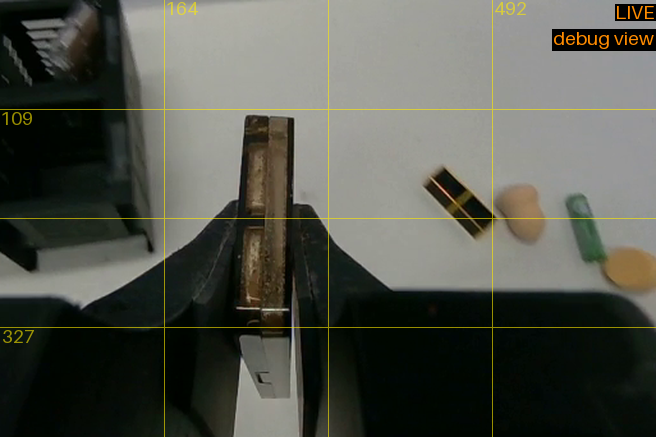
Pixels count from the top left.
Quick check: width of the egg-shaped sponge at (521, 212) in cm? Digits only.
3.7
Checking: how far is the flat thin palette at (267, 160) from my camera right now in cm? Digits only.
12.3
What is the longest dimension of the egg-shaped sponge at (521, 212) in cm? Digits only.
5.8
